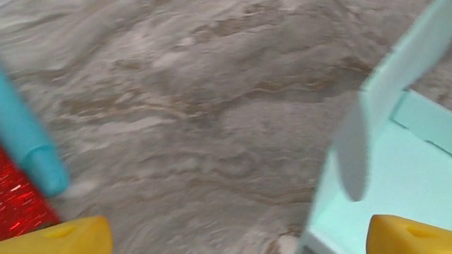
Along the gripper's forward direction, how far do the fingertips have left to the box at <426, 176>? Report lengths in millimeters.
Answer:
175 mm.
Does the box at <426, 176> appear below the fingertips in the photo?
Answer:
No.
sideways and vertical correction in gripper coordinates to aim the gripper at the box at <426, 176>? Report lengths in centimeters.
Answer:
16.1 cm to the right and 11.1 cm down.
